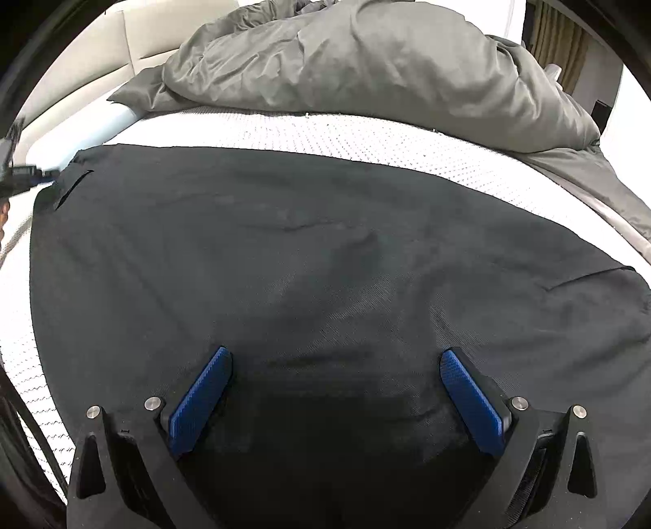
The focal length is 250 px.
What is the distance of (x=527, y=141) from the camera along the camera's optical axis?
12.21 inches

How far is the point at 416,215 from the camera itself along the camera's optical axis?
168 millimetres

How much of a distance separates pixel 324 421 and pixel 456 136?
1.535 ft

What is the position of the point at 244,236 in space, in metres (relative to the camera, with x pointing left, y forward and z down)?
(0.055, 0.148, -0.025)

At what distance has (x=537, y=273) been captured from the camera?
14.2 cm

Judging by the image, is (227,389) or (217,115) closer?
(227,389)

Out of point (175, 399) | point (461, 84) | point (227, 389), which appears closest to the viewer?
point (175, 399)

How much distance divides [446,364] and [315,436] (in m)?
0.068

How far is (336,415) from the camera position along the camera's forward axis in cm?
9.7

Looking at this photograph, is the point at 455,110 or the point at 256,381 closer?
the point at 256,381

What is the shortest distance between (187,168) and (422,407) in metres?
0.275

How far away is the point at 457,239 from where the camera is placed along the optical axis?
0.515 ft

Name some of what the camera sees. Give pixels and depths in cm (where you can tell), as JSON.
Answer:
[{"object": "white quilted bed", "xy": [366, 138], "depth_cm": 31.1}, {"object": "dark pants", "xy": [309, 261]}]

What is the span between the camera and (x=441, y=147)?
320 millimetres

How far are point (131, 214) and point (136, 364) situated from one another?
5.53 inches

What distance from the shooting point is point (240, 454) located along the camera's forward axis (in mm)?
82

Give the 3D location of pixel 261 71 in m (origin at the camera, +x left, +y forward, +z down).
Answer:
(0.141, 0.349, -0.399)

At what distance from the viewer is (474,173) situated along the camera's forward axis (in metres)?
0.278
